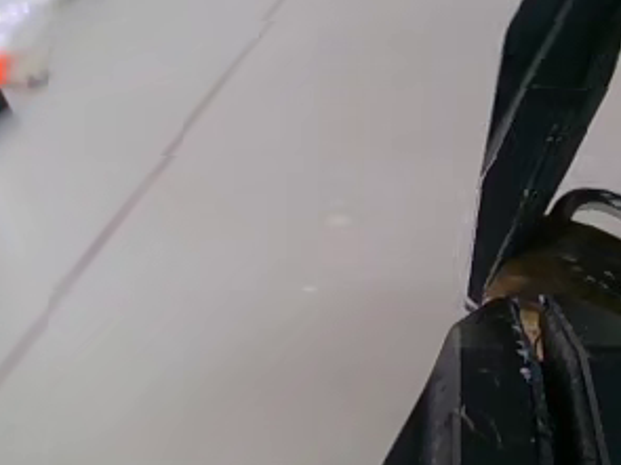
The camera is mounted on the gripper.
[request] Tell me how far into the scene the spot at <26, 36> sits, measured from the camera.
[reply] Close to 56.1 centimetres.
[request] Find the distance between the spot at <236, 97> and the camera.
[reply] Approximately 41.9 centimetres.
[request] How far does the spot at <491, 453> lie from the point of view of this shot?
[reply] 6.3 centimetres or so.
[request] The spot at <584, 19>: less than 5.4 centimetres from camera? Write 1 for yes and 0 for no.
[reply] 0
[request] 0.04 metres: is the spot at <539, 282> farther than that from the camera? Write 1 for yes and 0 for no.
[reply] 1
